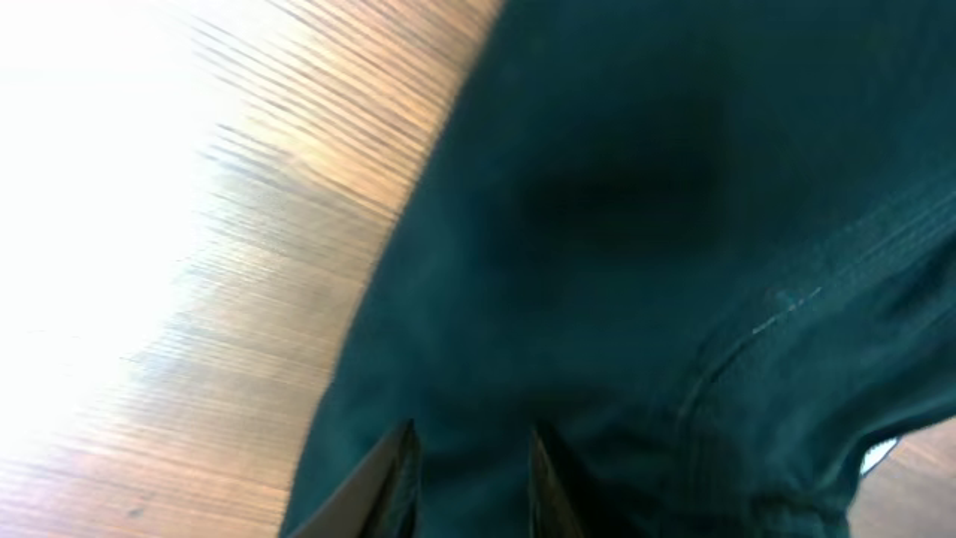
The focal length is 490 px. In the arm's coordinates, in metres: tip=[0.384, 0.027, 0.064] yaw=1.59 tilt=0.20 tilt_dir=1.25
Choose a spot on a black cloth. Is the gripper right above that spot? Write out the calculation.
Black cloth: pixel (662, 284)
Going straight down, the gripper lands at: (433, 254)
Error right in the picture ≈ 0.090 m
Error up in the picture ≈ -0.023 m
Picture right, in the arm's axes = (cos(yaw), sin(yaw)) = (cos(1.59), sin(1.59)) = (-0.019, 1.000)
Picture up, in the arm's axes = (-sin(yaw), cos(yaw)) = (-1.000, -0.019)
Move = error right × picture right + error up × picture up = 0.090 × (-0.019, 1.000) + (-0.023) × (-1.000, -0.019) = (0.021, 0.090) m
Target = tip + move = (0.384, 0.027) + (0.021, 0.090) = (0.405, 0.117) m
Length of the move = √(0.021² + 0.090²) = 0.092 m
Lined up (within 0.02 m)? 0.092 ≥ 0.02, so no
